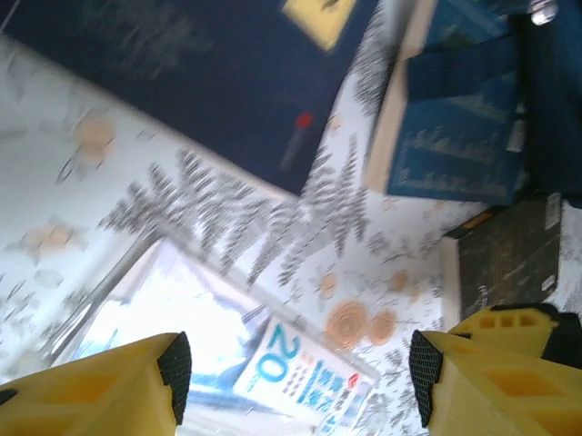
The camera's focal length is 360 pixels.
Give me the range from the camera to the point at (505,201). Report lengths in cm. 31.8
Find the depth of the point at (181,74). Report lengths in cm. 14.1
Which is closer: the point at (98,274), the point at (293,334)? point at (98,274)
